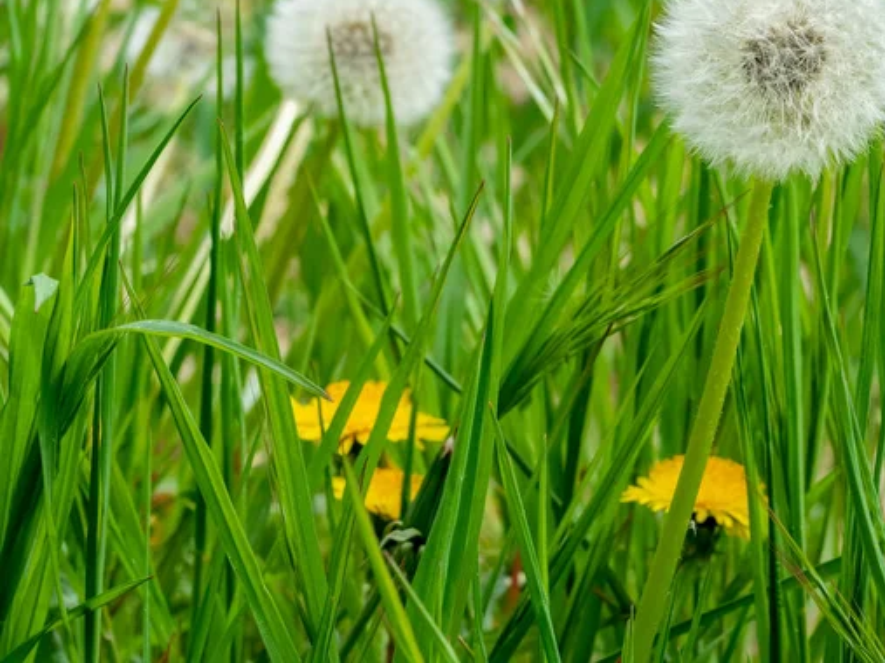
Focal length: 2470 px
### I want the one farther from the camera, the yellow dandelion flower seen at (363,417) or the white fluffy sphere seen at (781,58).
The yellow dandelion flower

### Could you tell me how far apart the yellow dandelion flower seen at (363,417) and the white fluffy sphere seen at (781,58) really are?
Approx. 13.1 centimeters

